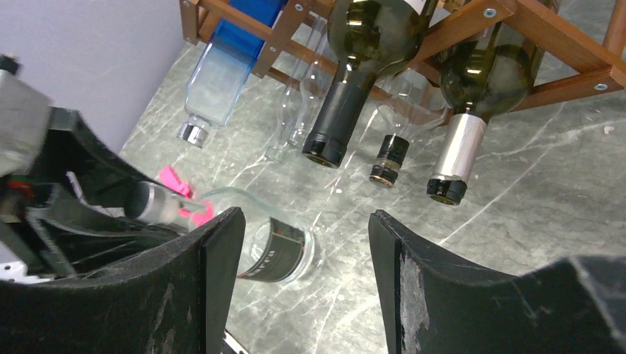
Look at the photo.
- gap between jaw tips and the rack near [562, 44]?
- 215 mm
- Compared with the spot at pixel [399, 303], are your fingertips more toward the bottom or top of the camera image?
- top
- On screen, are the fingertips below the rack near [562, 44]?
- yes
